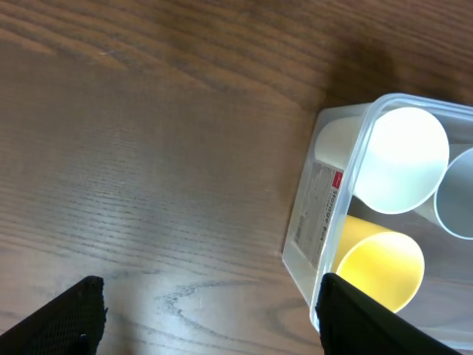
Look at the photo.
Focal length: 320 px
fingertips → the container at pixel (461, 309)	44.2 cm
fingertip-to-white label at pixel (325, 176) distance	19.3 cm
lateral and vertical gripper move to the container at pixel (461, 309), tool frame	right by 31.1 cm, then down by 23.8 cm
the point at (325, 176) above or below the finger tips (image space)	above
